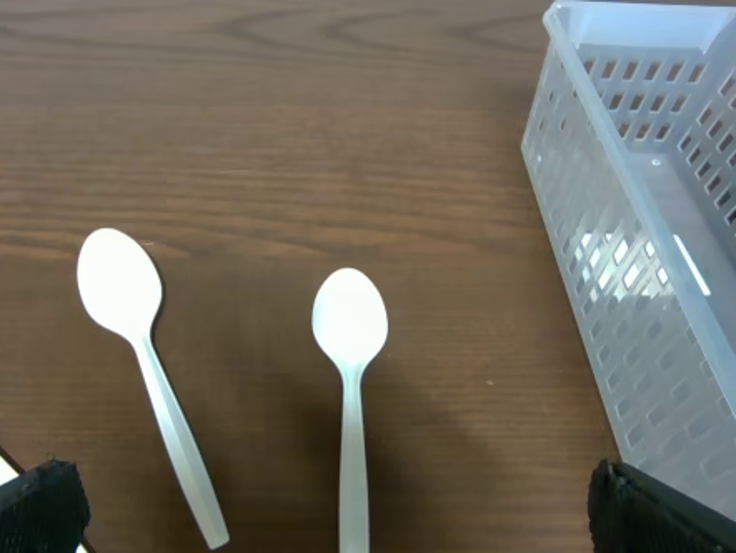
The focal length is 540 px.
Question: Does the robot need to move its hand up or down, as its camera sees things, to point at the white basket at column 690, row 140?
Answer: Go up to aim at the white basket at column 690, row 140.

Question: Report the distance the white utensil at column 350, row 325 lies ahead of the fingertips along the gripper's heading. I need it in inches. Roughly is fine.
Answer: 6 inches.

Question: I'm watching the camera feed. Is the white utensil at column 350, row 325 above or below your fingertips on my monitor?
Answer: In the picture, the white utensil at column 350, row 325 is above the fingertips.

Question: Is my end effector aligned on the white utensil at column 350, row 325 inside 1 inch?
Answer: no

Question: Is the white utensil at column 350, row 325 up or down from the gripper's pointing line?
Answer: In the gripper frame, the vertical direction toward the white utensil at column 350, row 325 is down.

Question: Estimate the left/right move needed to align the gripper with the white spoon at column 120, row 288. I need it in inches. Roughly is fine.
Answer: Probably 4 inches left.

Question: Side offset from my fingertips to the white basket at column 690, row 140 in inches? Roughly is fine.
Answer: Estimate: 9 inches right.

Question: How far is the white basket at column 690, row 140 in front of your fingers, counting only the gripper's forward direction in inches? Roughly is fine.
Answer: Still 11 inches.

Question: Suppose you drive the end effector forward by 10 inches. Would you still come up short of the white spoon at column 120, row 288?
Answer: no

